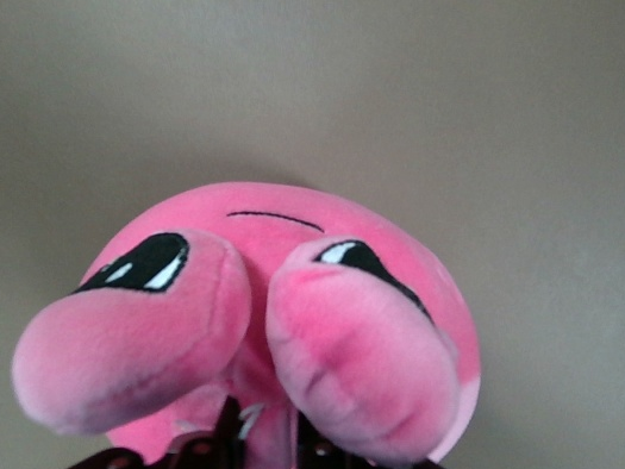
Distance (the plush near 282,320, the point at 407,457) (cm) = 5
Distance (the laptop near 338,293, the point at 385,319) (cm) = Not in frame.
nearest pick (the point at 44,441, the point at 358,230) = point at 358,230
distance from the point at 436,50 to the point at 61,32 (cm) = 21
